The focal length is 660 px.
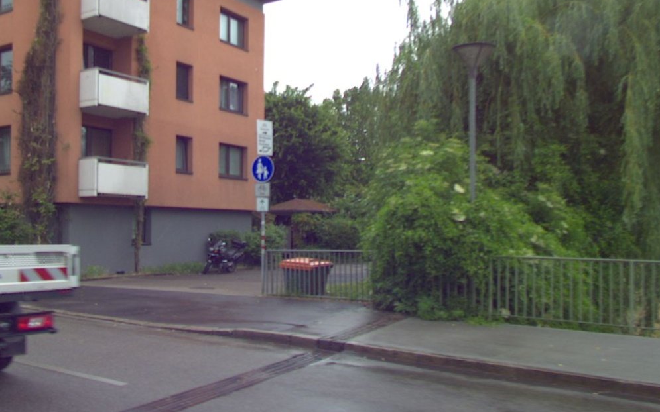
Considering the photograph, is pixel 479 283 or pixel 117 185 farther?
pixel 117 185

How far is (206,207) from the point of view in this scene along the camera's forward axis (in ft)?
84.5

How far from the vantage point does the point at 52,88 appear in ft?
64.9

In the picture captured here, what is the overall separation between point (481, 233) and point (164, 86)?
15.8 m

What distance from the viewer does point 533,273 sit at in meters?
11.2

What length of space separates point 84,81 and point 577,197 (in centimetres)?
1408

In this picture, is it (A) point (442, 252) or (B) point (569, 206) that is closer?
(A) point (442, 252)

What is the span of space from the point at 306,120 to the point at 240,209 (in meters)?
14.0

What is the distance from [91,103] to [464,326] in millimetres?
13810

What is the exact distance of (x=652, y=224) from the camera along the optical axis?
561 inches

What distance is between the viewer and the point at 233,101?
28399 millimetres

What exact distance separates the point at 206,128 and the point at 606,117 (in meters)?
15.1

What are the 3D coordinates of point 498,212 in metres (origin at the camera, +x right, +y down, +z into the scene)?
(2.60, 0.10, 11.26)

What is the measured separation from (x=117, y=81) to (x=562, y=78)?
13212 millimetres

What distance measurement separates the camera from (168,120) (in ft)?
78.2

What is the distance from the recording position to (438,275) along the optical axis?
432 inches

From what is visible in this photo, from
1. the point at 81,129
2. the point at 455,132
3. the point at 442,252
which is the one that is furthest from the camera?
the point at 81,129

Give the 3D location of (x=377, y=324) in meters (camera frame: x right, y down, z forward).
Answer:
(0.76, 1.99, 11.73)

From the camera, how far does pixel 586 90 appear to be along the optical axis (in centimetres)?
1552

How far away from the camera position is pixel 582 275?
38.6 feet

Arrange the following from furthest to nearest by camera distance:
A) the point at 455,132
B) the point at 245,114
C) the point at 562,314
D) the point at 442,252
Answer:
1. the point at 245,114
2. the point at 455,132
3. the point at 562,314
4. the point at 442,252

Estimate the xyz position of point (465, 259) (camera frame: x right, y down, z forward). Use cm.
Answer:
(203, 81, 1086)

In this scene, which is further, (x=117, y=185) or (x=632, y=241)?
(x=117, y=185)
